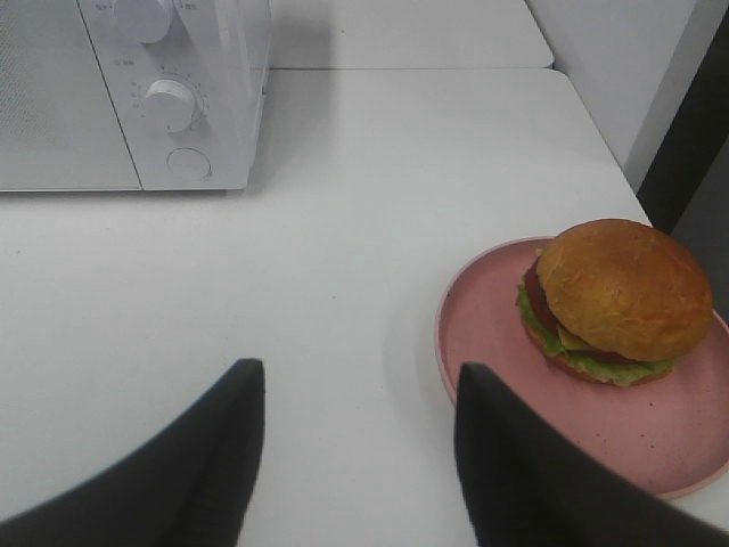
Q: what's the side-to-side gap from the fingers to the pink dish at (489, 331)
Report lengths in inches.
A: Maybe 3.8 in right.
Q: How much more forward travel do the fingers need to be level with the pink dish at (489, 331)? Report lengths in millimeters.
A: Looks like 263 mm.
